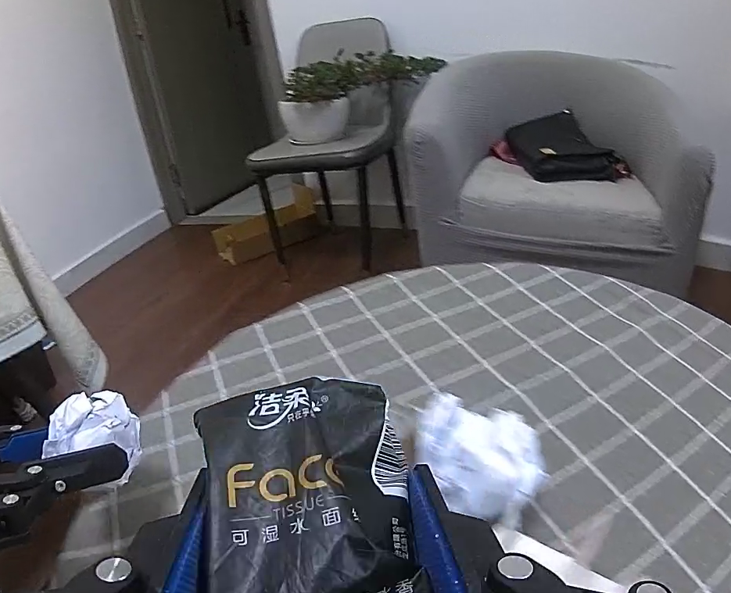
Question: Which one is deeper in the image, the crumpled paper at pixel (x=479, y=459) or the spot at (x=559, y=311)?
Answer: The spot at (x=559, y=311)

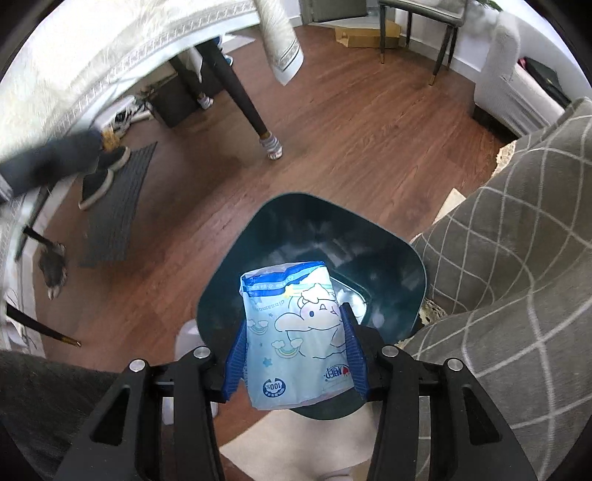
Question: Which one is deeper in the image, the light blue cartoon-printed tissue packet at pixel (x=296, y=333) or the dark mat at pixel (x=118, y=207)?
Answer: The dark mat

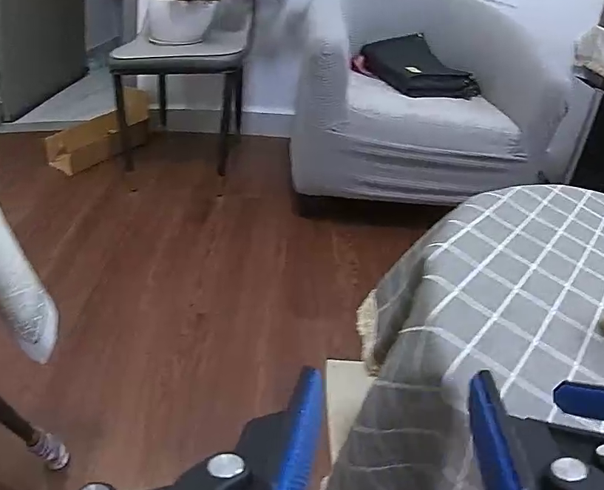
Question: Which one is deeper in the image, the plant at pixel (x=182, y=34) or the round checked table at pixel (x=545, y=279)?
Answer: The plant

